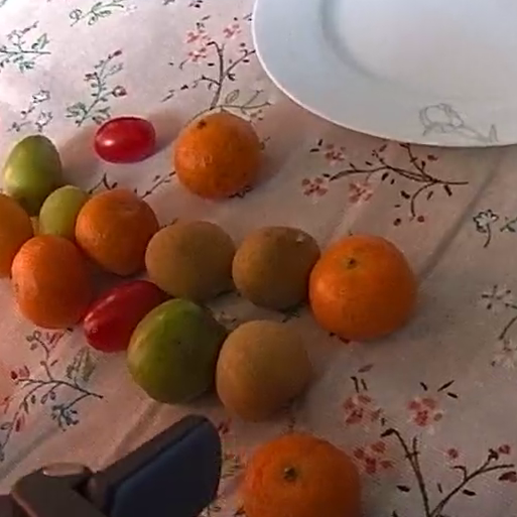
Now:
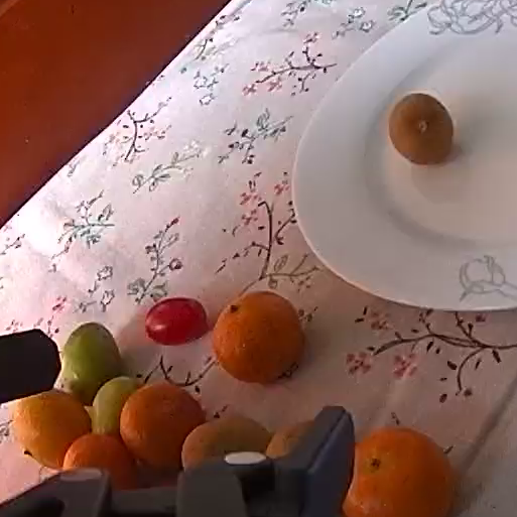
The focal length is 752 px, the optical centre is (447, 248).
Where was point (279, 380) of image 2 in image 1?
[232, 198]
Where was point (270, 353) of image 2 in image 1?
[233, 168]
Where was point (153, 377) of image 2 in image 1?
[99, 190]
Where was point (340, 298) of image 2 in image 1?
[291, 132]
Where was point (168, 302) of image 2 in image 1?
[119, 121]
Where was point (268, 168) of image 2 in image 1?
[217, 13]
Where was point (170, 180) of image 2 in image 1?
[111, 17]
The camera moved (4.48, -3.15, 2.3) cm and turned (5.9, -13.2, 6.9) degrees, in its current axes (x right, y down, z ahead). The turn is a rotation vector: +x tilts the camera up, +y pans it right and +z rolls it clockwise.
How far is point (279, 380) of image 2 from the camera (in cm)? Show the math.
In image 1: (232, 198)
Lens distortion: too large to triangulate
Depth ~ 26.4 cm
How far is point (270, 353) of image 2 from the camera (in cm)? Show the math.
In image 1: (233, 168)
Lens distortion: too large to triangulate
Depth ~ 25.4 cm
